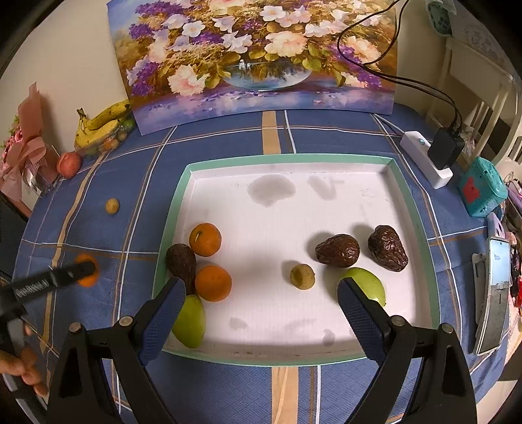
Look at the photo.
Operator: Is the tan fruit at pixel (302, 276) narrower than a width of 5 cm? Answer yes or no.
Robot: yes
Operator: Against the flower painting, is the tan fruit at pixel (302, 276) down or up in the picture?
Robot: down
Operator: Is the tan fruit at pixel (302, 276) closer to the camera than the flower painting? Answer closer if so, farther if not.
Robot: closer
